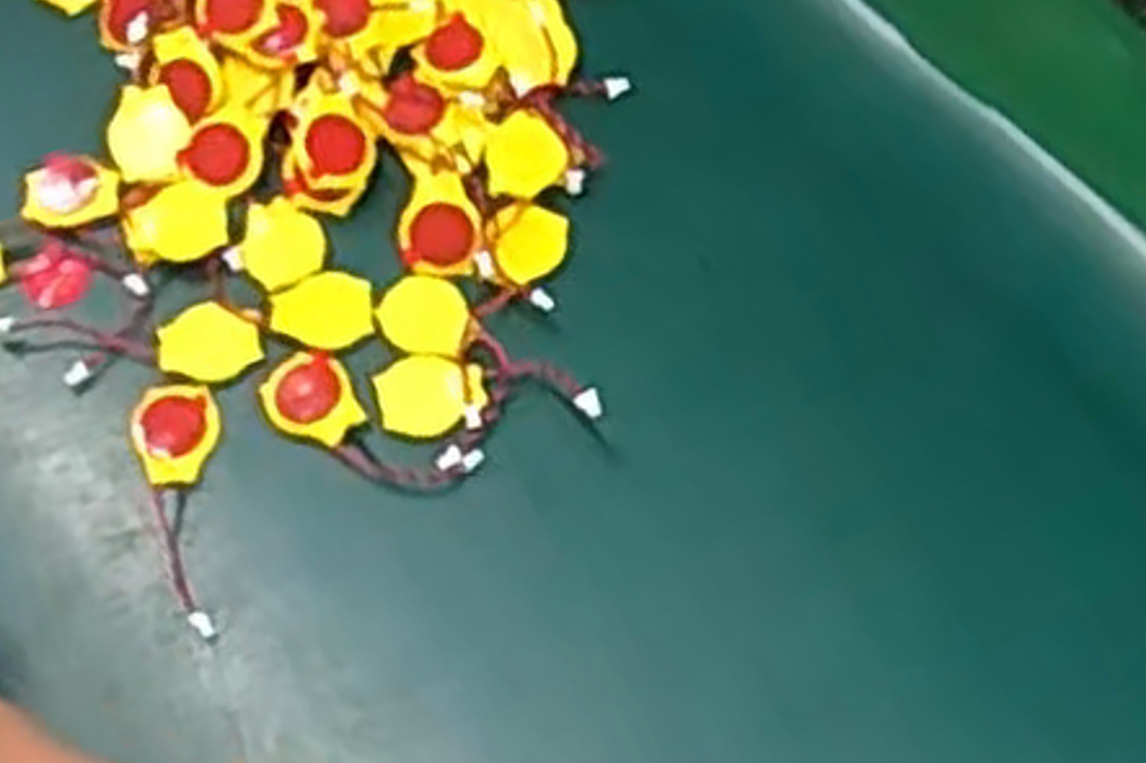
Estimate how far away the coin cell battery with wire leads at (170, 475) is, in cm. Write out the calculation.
Edges: (197, 386), (197, 637)
Physical span ≈ 5.7 cm
Span in the image = 637 − 386 = 251 px
Focal length ≈ 1800 px
Depth = focal length × physical span / span in the image = 1800 × 5.7 / 251 = 40.9 cm
